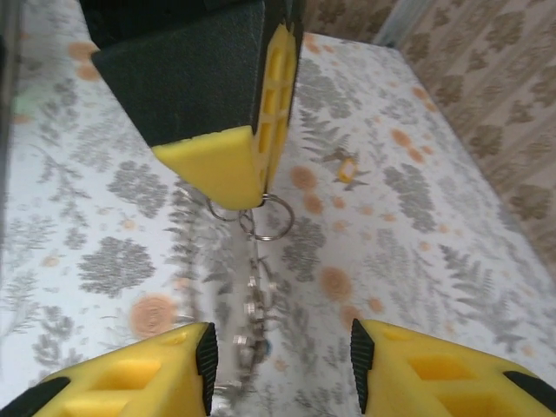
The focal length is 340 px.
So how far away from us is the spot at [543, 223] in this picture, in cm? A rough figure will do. 57 centimetres
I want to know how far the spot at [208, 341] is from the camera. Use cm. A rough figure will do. 8 centimetres
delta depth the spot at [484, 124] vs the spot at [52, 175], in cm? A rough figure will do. 32 centimetres
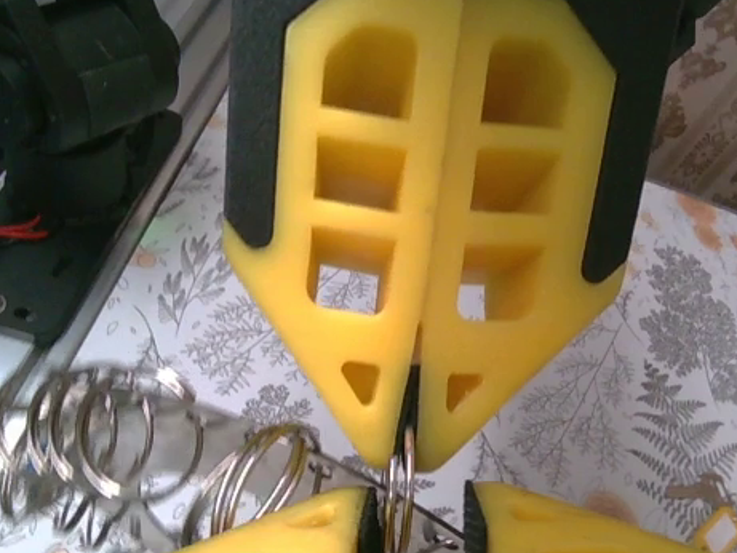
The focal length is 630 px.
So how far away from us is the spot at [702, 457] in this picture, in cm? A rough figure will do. 41 centimetres
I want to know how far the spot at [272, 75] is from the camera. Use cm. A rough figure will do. 7 centimetres
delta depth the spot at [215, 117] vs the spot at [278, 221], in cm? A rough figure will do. 41 centimetres
